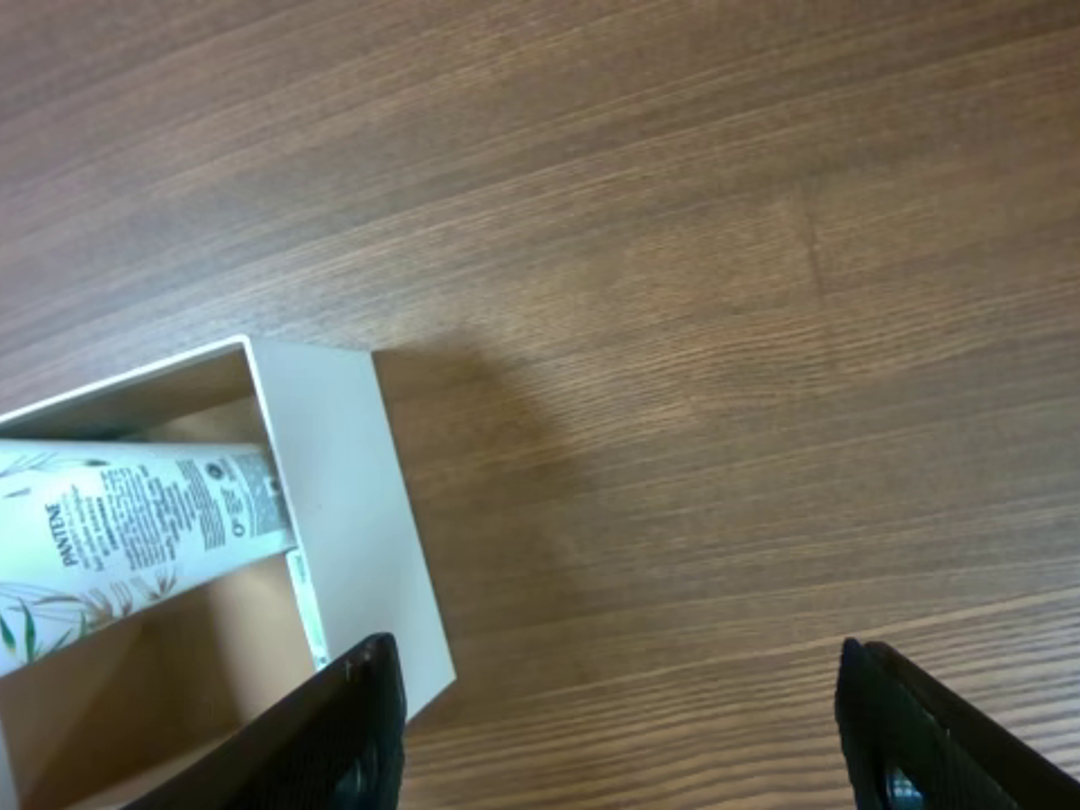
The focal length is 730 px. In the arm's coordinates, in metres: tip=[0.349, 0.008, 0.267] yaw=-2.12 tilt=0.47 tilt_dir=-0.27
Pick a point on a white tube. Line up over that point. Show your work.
White tube: at (77, 527)
Going straight down, the gripper lands at: (714, 483)
Gap right in the image ≈ -0.203 m
Gap up in the image ≈ -0.006 m
Image right, in the arm's axes = (cos(yaw), sin(yaw)) = (cos(-2.12), sin(-2.12)) = (-0.522, -0.853)
Image up, in the arm's axes = (-sin(yaw), cos(yaw)) = (0.853, -0.522)
Move = gap right · image right + gap up · image up = -0.203 · (-0.522, -0.853) + (-0.006) · (0.853, -0.522) = (0.101, 0.176) m
New position = tip + move = (0.349, 0.008) + (0.101, 0.176) = (0.450, 0.184) m
Distance to move = √(0.101² + 0.176²) = 0.203 m
Already lined up (within 0.02 m)? 0.203 ≥ 0.02, so no
